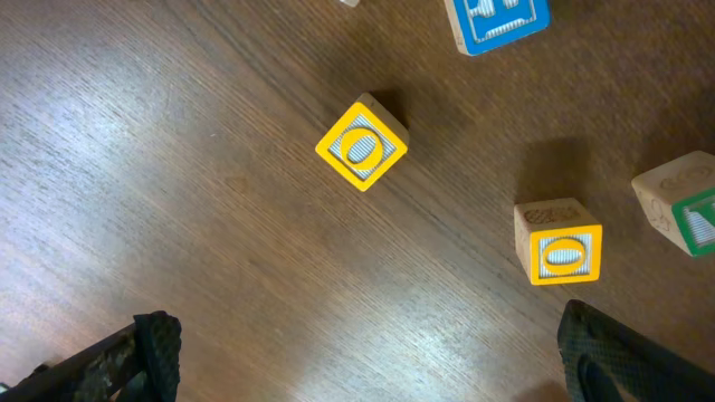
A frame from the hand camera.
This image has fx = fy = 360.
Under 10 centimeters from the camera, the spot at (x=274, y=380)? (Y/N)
N
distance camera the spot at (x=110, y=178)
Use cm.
Maybe 22.1 centimeters.
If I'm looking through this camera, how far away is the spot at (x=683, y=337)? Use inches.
8.4 inches, roughly.
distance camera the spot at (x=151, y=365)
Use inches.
Close to 3.0 inches.
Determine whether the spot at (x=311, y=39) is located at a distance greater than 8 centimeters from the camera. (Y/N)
Y
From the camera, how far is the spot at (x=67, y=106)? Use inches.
Approximately 8.1 inches.
